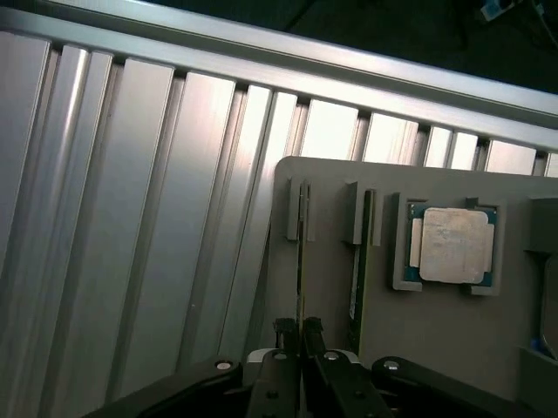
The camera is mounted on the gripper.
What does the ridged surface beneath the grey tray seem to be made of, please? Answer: It seems to be made of bare, silvery metal, such as aluminium.
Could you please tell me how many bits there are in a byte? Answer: Eight bits
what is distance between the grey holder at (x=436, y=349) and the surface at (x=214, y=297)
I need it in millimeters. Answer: 140 millimetres.
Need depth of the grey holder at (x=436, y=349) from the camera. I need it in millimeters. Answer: 209 millimetres.
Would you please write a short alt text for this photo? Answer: A robot gripper reaches towards a grey tray holding computer parts on a ridged metal surface.
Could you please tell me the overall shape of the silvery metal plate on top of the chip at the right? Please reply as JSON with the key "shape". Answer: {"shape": "roughly square with rounded corners"}
